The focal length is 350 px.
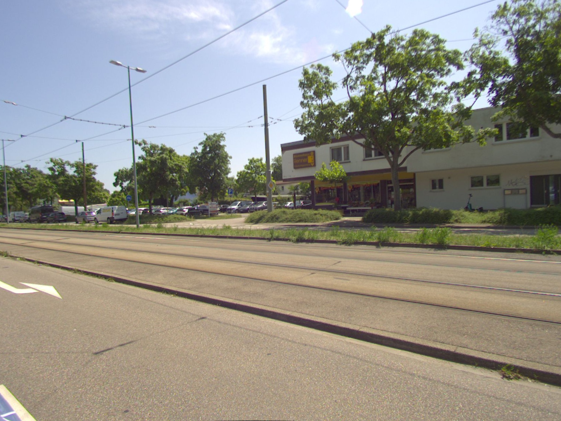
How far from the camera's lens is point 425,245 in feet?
33.3

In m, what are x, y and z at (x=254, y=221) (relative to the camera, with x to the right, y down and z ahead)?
(-2.07, 0.84, 27.11)

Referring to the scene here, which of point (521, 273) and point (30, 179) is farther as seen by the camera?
point (30, 179)

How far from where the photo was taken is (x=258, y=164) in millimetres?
61528

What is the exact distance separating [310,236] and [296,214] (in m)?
12.6

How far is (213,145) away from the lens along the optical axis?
40492 millimetres

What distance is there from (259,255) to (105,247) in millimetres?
7933

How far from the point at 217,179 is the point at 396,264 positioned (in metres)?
35.3

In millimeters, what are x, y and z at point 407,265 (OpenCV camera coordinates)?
(2735, 1157, 7789)

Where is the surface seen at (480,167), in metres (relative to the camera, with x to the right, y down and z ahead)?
(14.43, -3.02, 26.36)

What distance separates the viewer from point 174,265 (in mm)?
9231

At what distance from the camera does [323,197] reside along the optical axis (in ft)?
117

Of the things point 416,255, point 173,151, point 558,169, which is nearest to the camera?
point 416,255

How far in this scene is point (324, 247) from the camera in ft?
37.6

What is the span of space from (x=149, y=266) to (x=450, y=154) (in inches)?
916

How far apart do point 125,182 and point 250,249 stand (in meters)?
32.8

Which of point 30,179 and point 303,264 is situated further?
point 30,179

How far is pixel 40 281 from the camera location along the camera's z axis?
7.98 m

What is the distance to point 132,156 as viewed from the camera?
2122cm

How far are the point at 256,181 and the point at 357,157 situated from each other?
1207 inches

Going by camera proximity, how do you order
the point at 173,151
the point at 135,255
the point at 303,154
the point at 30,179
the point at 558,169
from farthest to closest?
1. the point at 30,179
2. the point at 173,151
3. the point at 303,154
4. the point at 558,169
5. the point at 135,255

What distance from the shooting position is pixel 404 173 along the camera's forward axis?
29.7 meters

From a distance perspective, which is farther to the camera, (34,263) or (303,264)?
(34,263)
